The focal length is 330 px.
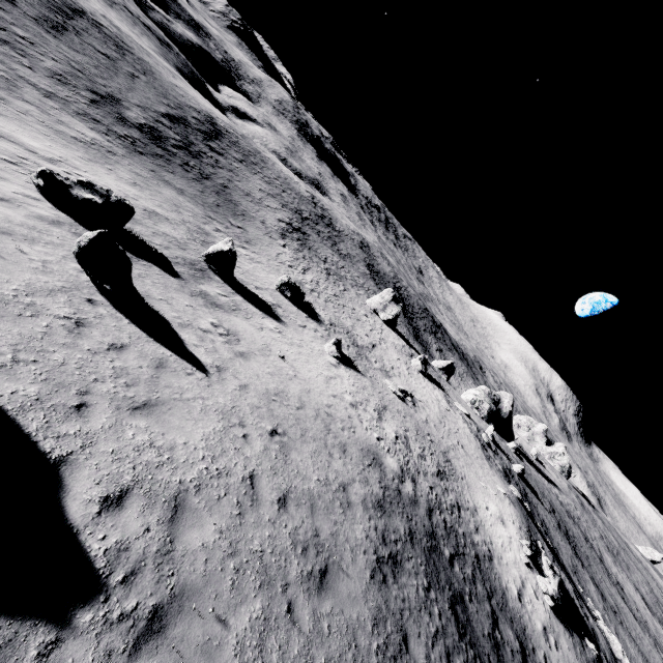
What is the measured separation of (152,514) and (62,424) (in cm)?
233

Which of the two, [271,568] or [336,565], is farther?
[336,565]

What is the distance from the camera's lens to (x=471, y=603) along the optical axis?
12891 millimetres

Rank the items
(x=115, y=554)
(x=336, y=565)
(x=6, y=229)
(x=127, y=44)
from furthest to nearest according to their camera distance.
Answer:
(x=127, y=44), (x=6, y=229), (x=336, y=565), (x=115, y=554)

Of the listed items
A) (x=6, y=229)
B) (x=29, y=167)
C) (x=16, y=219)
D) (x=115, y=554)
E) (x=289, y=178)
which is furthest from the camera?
(x=289, y=178)

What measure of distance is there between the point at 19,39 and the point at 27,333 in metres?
34.1

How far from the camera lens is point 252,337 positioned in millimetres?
16359

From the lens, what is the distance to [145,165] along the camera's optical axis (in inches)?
1149

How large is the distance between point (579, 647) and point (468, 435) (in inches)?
689

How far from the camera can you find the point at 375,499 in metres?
12.4

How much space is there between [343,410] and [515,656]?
11563mm

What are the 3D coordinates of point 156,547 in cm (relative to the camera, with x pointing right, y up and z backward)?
(-299, -370, -567)

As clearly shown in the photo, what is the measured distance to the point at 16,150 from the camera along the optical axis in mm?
14938

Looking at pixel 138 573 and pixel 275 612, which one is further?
pixel 275 612

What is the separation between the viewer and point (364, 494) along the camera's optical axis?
11992mm

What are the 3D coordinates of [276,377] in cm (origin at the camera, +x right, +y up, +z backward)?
(-238, -198, -1424)

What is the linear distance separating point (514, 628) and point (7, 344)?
20831 millimetres

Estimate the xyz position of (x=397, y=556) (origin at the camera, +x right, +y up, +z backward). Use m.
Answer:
(2.18, -7.46, -10.98)

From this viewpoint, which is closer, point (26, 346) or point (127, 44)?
point (26, 346)

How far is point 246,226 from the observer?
39469 millimetres

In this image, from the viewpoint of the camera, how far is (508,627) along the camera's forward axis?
14102 millimetres

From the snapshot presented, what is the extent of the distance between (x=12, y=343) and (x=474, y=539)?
833 inches

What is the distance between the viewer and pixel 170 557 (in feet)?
18.7
